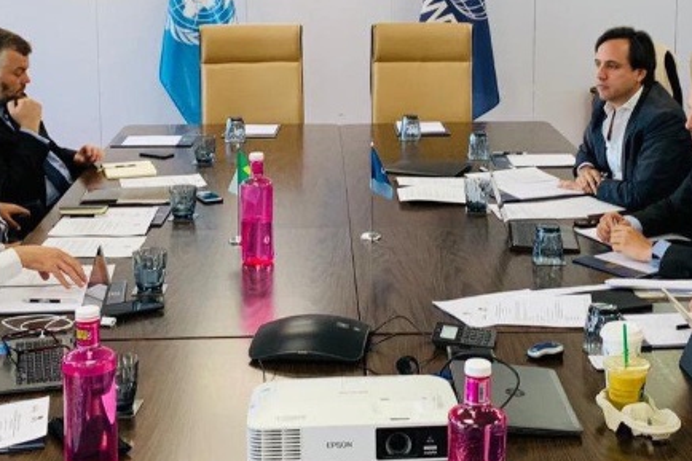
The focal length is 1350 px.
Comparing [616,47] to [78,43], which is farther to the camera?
[78,43]

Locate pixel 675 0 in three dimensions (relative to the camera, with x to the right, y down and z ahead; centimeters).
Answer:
(192, -134, 786)

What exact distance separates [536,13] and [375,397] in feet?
20.0

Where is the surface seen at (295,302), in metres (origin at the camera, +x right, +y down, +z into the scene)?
(-0.12, 0.16, 3.09)

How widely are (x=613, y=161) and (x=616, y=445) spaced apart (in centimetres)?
274

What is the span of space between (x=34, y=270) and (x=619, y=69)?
2.36 meters

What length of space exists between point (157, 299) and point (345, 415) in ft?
3.81

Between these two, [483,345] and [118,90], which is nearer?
[483,345]

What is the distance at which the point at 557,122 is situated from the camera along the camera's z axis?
314 inches

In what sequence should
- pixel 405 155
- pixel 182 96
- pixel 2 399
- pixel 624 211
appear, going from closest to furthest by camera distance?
1. pixel 2 399
2. pixel 624 211
3. pixel 405 155
4. pixel 182 96

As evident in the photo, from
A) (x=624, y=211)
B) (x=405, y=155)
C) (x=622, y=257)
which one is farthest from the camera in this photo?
(x=405, y=155)

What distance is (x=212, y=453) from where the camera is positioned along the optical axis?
2185 mm

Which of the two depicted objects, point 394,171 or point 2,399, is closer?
point 2,399

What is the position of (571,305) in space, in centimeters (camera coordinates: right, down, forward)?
(50, 17, 300)

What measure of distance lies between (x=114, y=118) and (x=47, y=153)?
293cm

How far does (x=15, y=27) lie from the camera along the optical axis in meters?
7.73

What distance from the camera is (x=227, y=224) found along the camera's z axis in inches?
155

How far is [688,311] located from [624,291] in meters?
0.38

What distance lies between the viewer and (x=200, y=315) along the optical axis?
9.79 ft

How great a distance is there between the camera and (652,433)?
2212 millimetres

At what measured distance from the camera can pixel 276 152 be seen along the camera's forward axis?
5.23 m

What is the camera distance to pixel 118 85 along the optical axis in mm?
7843

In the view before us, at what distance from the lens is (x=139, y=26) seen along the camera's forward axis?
7.77 m
